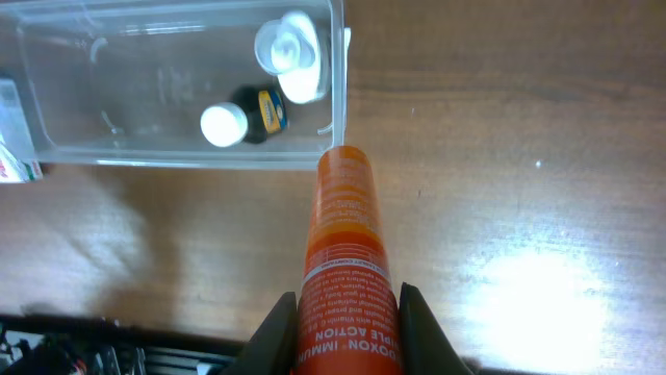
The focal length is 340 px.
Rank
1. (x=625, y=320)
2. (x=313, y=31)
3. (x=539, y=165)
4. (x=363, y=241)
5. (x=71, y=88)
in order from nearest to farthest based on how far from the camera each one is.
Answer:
(x=363, y=241) → (x=313, y=31) → (x=539, y=165) → (x=625, y=320) → (x=71, y=88)

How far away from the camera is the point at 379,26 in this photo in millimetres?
316

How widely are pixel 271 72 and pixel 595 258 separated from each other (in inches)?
14.24

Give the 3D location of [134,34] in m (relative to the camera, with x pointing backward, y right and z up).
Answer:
(-0.364, -0.212, 0.165)

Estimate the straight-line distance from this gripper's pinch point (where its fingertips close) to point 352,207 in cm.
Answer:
3.4

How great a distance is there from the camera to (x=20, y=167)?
422 mm

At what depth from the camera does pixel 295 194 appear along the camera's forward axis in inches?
15.07

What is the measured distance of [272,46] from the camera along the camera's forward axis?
230 millimetres

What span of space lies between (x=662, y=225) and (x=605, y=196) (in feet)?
0.194

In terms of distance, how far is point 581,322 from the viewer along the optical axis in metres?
0.361

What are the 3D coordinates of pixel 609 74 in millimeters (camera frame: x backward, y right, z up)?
(-293, 245, 98)

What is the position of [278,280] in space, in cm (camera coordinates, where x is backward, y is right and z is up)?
(-42.0, -6.4, -11.7)

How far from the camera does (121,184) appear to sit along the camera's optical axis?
0.424m

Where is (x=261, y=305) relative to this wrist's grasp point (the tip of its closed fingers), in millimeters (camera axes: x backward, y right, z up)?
(-341, -88, -119)

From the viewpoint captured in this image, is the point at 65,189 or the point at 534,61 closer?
the point at 534,61

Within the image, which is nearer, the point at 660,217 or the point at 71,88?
the point at 660,217

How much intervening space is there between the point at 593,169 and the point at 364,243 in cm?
32.5

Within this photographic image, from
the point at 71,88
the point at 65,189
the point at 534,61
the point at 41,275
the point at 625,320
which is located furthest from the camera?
the point at 41,275

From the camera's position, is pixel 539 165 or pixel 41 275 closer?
pixel 539 165

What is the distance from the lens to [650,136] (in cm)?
30.0

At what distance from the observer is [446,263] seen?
14.58 inches

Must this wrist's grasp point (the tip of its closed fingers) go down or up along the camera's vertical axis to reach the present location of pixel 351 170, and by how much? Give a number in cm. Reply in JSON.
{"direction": "up", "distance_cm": 4.1}

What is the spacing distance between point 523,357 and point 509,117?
0.909ft

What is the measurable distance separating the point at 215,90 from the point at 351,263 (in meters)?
0.327

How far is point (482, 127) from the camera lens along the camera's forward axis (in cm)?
32.4

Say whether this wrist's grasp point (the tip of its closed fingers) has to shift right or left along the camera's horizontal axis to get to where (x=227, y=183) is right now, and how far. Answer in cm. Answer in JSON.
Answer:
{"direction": "left", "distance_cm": 12.0}

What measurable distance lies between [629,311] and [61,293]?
28.66 inches
